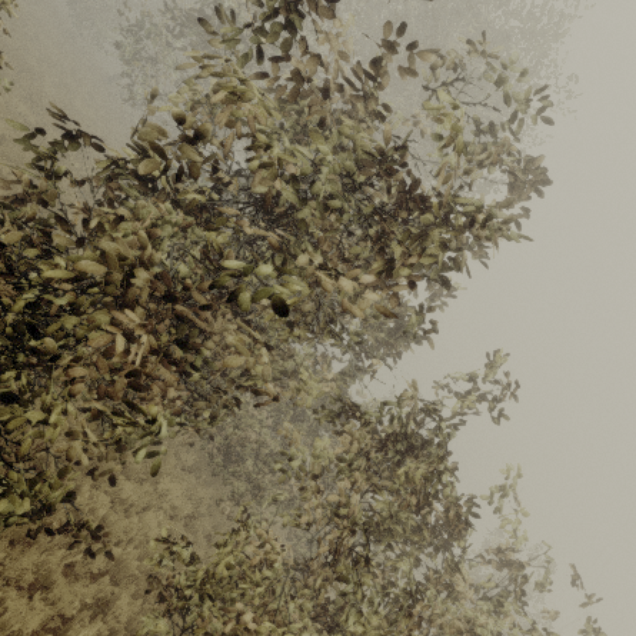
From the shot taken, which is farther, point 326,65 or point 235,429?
point 235,429

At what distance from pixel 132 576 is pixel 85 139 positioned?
20.7 ft

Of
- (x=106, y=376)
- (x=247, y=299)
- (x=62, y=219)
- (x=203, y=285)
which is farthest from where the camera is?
(x=106, y=376)

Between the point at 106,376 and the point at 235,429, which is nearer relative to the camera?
the point at 106,376

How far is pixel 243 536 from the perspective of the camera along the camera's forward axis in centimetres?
511

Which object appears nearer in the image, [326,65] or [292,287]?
[292,287]

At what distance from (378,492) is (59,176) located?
4.48m

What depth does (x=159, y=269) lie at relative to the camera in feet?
14.4

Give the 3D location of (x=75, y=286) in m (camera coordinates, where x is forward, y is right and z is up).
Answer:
(3.84, -1.85, 0.22)

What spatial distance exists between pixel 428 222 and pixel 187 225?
2716 mm

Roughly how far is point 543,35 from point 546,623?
22.1 meters

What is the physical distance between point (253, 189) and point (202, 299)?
48.9 inches

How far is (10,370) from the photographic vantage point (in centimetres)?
392

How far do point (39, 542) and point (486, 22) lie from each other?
698 inches

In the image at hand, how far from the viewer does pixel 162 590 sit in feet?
16.9

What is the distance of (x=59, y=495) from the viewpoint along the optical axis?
393 cm

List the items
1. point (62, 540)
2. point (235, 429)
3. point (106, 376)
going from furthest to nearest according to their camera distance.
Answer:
point (235, 429)
point (62, 540)
point (106, 376)

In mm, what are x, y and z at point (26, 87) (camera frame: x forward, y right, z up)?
(16923, -9332, 7375)

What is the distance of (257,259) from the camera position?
426 centimetres

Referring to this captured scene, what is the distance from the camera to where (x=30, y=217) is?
14.9 feet

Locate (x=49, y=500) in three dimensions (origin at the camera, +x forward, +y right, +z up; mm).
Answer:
(3885, -2148, -1503)

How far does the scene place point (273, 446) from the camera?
10.4 m

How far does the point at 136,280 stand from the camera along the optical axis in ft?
11.5
